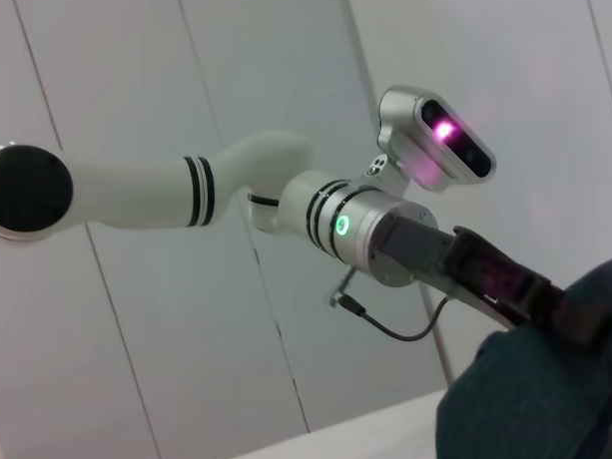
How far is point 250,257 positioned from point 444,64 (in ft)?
2.40

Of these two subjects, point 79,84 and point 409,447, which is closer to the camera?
point 409,447

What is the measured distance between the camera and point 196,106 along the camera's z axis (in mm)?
1475

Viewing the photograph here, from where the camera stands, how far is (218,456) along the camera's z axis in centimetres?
160.6

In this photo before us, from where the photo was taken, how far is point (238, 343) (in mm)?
1554

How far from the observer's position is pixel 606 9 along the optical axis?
59.4 centimetres

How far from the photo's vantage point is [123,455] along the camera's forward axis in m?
1.61

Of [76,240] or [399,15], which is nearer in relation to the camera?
[399,15]

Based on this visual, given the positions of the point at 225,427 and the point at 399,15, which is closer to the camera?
the point at 399,15

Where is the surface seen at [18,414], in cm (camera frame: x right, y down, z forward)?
(-73.9, 47.7, 157.2)

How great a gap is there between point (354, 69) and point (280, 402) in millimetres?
869

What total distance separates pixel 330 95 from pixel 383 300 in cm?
52.2

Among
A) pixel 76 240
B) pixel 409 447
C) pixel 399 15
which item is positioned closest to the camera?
pixel 409 447

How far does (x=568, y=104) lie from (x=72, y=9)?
3.961 ft

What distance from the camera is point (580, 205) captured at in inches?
28.76

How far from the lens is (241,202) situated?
1500mm

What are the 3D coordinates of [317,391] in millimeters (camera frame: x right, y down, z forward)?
(31, 424, 1579)

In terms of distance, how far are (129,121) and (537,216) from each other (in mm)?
1025

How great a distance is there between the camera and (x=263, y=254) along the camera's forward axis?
1.51 meters

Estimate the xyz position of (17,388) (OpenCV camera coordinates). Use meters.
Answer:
(-0.739, 0.409, 1.568)

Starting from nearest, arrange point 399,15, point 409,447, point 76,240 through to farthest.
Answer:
point 409,447
point 399,15
point 76,240

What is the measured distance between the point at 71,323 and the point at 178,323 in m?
0.27

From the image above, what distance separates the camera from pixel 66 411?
1.58 m
